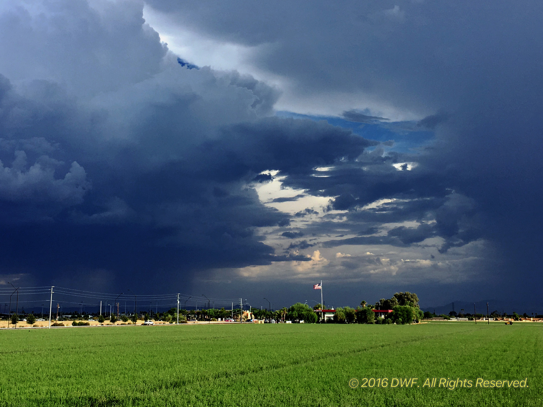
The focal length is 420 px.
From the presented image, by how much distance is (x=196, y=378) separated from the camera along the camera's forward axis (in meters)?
24.8

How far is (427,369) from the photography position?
94.9 ft

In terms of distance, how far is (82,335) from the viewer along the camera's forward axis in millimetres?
70938

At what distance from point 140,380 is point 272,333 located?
5672cm

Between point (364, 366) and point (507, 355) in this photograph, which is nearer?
point (364, 366)

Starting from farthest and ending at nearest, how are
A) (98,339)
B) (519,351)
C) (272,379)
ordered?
(98,339)
(519,351)
(272,379)

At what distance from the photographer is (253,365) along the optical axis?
30.2 meters

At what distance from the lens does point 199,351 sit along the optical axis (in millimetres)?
41125

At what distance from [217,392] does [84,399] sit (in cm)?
606

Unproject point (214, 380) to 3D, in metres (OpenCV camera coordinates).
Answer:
(-3.28, 10.25, 24.44)

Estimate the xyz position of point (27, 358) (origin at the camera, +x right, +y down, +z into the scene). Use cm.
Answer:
(-2087, 1324, 3606)

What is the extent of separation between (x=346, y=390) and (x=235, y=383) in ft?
20.2

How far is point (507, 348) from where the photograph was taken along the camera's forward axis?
47.7 meters

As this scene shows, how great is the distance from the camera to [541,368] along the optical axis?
30.3 meters

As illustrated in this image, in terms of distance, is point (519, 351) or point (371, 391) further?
point (519, 351)

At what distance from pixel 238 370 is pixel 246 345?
2160cm

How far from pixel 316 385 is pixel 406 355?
18921 mm

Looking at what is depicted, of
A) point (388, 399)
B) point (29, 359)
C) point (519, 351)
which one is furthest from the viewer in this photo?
point (519, 351)

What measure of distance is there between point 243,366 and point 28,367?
49.7 ft

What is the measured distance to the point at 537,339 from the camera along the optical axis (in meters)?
67.1

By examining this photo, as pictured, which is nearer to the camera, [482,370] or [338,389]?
[338,389]

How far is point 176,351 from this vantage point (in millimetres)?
41125

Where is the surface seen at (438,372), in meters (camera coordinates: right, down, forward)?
(11.03, 11.18, 27.88)
